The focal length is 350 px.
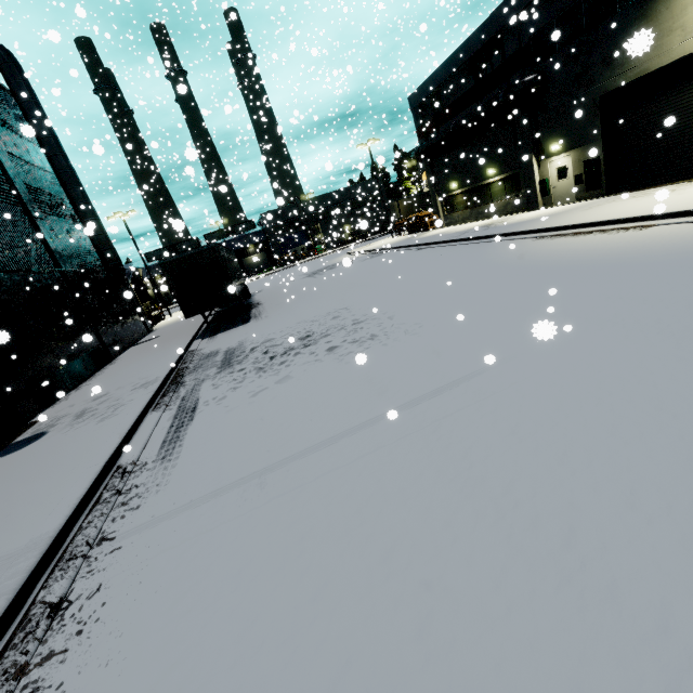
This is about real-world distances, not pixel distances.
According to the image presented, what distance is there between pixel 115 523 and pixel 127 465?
1649mm

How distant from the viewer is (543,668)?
6.59ft

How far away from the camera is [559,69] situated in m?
17.5

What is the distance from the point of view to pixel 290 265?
55.4 m

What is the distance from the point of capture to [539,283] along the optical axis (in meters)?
8.62

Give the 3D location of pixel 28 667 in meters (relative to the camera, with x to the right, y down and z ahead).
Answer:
(-2.82, 2.85, 3.08)

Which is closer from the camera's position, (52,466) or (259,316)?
(52,466)

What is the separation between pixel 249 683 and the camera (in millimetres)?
2412

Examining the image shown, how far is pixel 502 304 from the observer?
7.99m

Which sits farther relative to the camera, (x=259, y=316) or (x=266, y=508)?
(x=259, y=316)

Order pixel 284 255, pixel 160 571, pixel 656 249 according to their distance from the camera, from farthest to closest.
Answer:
pixel 284 255, pixel 656 249, pixel 160 571

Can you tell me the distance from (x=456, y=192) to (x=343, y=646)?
31.3 meters

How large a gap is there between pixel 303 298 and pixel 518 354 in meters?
14.7

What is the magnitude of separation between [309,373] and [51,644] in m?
5.45

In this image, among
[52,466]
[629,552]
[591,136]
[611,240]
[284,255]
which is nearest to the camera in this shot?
[629,552]

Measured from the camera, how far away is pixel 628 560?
2385mm

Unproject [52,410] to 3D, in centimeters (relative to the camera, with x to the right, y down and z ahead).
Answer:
(-965, 212, 1138)

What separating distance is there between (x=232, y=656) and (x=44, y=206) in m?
23.5

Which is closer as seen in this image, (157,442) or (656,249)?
(157,442)

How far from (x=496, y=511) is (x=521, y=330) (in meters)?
4.18

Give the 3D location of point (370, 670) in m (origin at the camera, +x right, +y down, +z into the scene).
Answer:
(0.16, 2.12, 2.26)

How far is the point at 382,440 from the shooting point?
4.58 metres

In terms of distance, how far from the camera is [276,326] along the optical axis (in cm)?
1410
